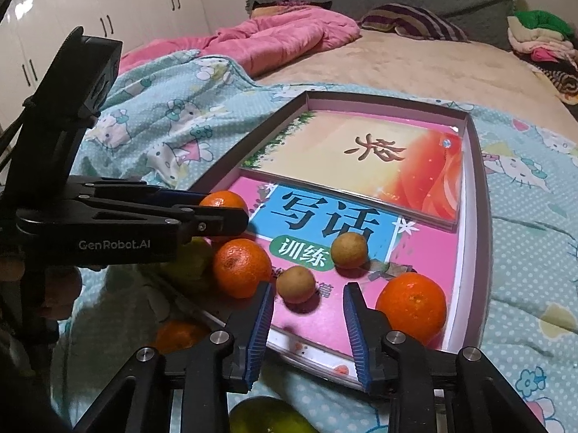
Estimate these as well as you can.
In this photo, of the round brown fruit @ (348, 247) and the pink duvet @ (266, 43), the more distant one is the pink duvet.
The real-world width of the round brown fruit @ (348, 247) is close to 2.3 centimetres.
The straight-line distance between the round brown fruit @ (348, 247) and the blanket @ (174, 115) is 38.8 centimetres.
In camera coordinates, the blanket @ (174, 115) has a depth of 36.4 centimetres.
